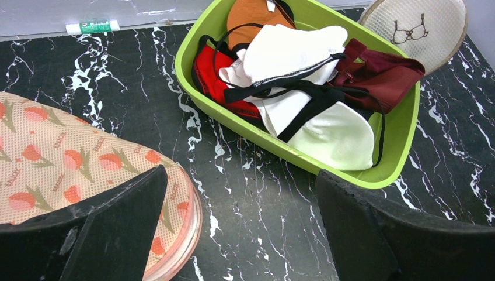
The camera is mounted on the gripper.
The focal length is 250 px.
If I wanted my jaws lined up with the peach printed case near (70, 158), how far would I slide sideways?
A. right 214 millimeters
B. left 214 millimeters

B. left 214 millimeters

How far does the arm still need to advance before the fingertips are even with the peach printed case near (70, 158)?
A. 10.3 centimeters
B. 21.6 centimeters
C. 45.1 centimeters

A. 10.3 centimeters

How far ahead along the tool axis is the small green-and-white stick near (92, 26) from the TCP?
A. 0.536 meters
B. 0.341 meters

B. 0.341 meters

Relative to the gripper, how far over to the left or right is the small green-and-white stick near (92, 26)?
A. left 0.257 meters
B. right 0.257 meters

A. left 0.257 meters

